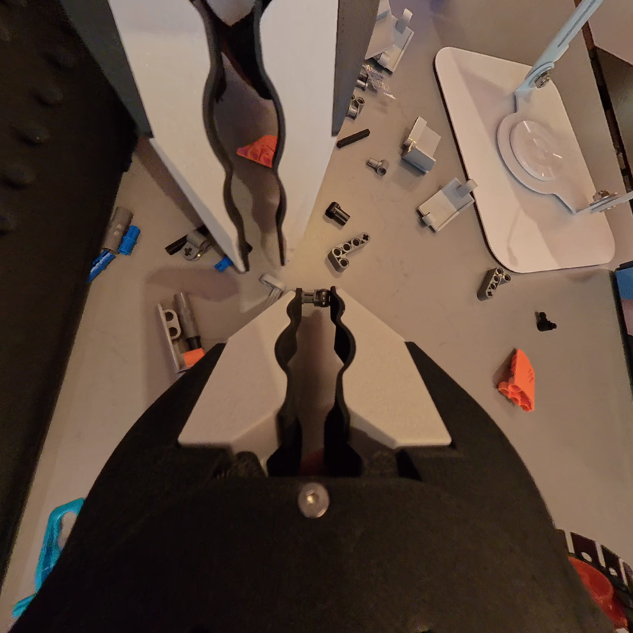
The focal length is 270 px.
Prompt: How far is the spot at <176, 308> from me, looking through this camera? Report lengths in cm. Number only.
Response: 14.1

Prompt: What's the distance from my viewpoint to the spot at <595, 561>? Report lengths in cm. Number only.
Response: 15.6

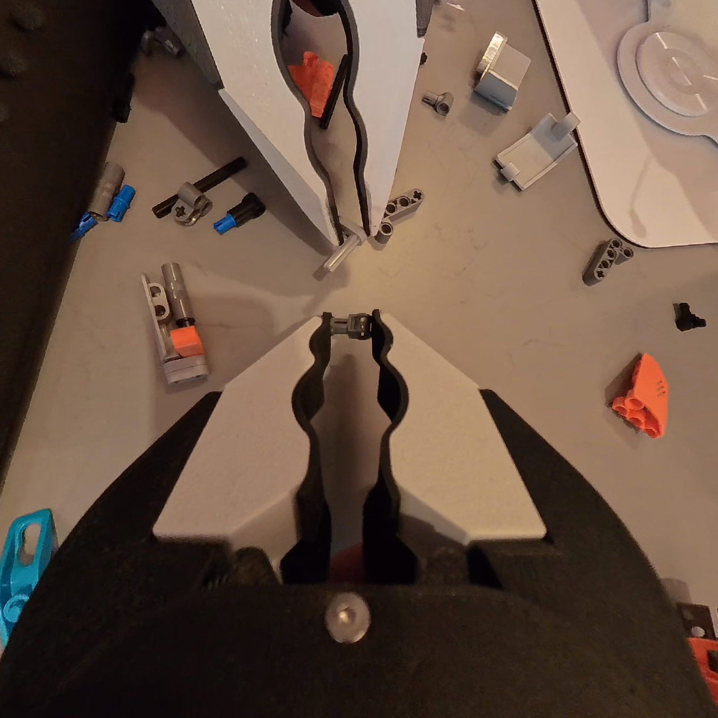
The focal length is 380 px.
Prompt: How far is the spot at <411, 25> from me, looking through this camera? Report lengths in cm. Number only.
Response: 11.2

Prompt: What's the distance from my viewpoint to the spot at <140, 516>? Report lengths in cm. Number only.
Response: 6.5

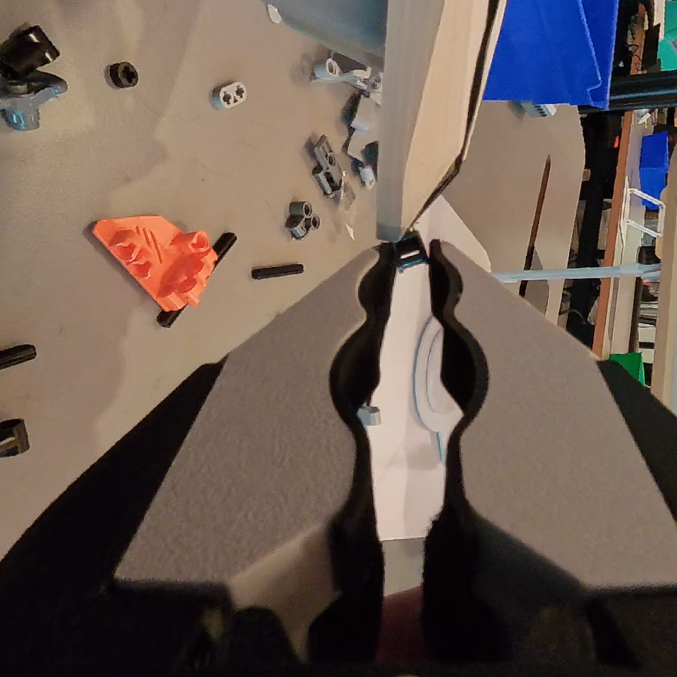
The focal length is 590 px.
Prompt: How far is the spot at <443, 25> from me, looking through this camera? Report lengths in cm. Number only.
Response: 10.6

Prompt: What's the distance from my viewpoint to the spot at <381, 542>? Report lengths in cm. Number only.
Response: 35.8

